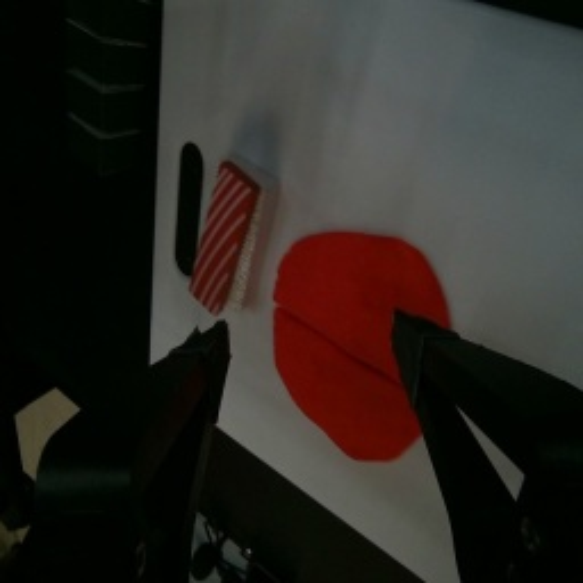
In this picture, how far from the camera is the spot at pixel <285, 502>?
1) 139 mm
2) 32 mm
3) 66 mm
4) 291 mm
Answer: 4)
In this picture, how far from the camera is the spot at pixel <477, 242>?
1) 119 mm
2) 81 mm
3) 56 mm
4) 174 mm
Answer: 4)
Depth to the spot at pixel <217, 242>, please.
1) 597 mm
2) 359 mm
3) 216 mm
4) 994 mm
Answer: 3)
